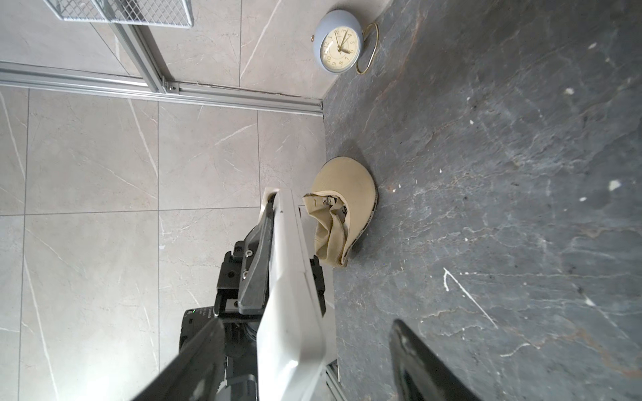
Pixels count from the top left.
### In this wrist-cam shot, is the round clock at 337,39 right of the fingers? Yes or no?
Yes

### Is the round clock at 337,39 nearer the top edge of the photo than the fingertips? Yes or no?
Yes

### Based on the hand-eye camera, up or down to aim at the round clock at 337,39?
up

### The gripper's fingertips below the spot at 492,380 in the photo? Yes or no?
No

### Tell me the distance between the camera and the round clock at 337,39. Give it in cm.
38.0

